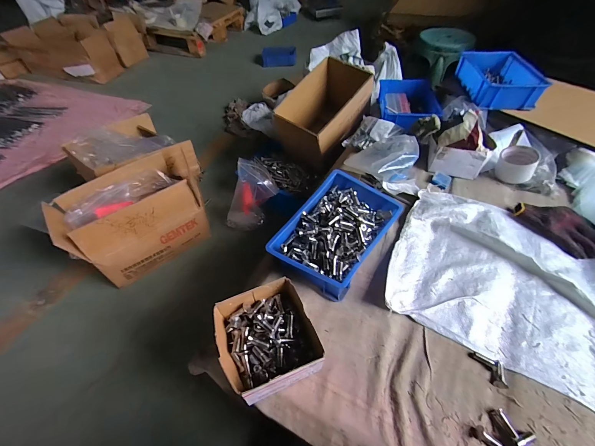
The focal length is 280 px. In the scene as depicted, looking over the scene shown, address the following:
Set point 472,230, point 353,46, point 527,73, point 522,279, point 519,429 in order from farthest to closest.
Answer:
point 353,46 → point 527,73 → point 472,230 → point 522,279 → point 519,429

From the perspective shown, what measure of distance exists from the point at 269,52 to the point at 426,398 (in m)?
2.424

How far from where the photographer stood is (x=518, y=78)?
88.4 centimetres

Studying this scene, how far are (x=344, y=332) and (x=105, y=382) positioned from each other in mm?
671

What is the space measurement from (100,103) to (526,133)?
7.773 ft

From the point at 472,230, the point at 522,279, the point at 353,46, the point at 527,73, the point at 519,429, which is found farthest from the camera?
the point at 353,46

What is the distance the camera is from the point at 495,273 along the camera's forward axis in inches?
21.68

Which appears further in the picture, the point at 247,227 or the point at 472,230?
the point at 247,227

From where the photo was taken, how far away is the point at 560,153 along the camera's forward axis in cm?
75.7

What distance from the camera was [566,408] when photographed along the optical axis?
41.3 cm

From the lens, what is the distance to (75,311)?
2.680 ft

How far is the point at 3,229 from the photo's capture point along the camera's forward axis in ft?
3.848

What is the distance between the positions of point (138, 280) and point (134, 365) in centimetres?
26.7

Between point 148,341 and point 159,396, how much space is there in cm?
15.0

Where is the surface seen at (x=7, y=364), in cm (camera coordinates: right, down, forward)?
(-72.9, 35.4, 69.1)

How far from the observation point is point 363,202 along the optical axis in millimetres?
642

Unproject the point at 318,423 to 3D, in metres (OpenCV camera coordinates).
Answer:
(0.031, 0.299, 0.410)

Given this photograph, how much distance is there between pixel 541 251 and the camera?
1.897ft

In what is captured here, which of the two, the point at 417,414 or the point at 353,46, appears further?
the point at 353,46

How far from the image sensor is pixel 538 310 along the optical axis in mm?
509

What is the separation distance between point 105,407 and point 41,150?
1562 millimetres

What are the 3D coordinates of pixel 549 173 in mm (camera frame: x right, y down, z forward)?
(663, -131, 725)

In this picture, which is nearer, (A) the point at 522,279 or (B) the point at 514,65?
(A) the point at 522,279
